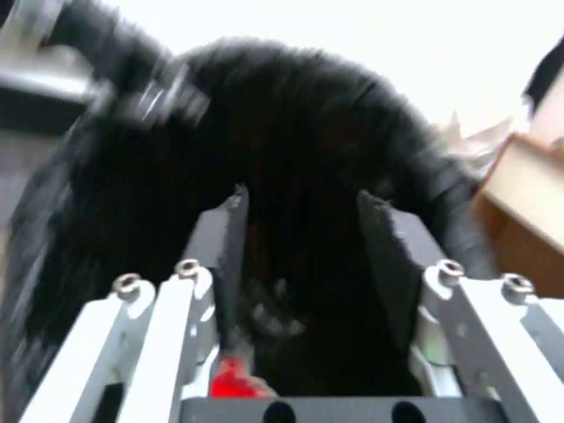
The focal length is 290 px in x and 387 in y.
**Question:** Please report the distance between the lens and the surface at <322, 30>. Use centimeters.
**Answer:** 51.9

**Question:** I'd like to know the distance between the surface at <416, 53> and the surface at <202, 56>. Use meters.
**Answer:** 0.605

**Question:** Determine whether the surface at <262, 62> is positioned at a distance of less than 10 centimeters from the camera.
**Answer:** no

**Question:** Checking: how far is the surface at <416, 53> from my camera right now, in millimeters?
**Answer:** 653

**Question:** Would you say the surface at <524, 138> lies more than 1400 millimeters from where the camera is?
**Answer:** no

